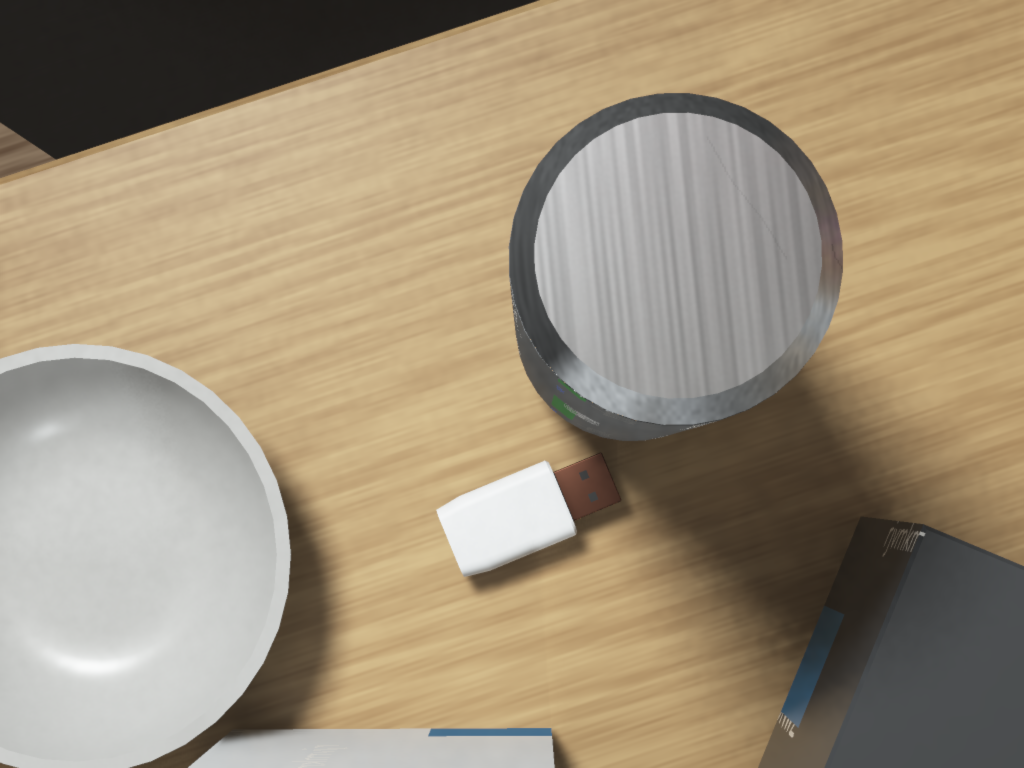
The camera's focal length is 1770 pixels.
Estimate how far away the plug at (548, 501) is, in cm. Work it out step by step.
Actual size ≈ 3.9 cm
Edge pixels: (450, 543), (611, 476)
Apparent size = √((611 - 450)² + (543 - 476)²) = 174 px
Depth = focal length × actual size / apparent size = 1770 × 3.9 / 174 = 39.7 cm
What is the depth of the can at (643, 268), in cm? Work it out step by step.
Actual size ≈ 5.3 cm
Edge pixels: (511, 293), (840, 231)
Apparent size = √((840 - 511)² + (293 - 231)²) = 335 px
Depth = focal length × actual size / apparent size = 1770 × 5.3 / 335 = 28.0 cm
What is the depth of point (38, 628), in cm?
40.5
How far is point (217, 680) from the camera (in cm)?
38.9
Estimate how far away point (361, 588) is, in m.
0.409
